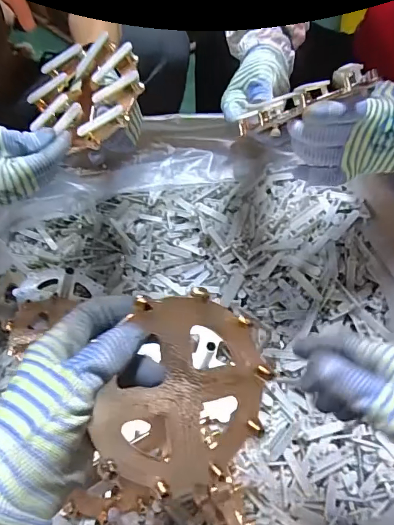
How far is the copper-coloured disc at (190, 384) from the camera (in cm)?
27.9
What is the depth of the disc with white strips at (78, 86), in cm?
49.5
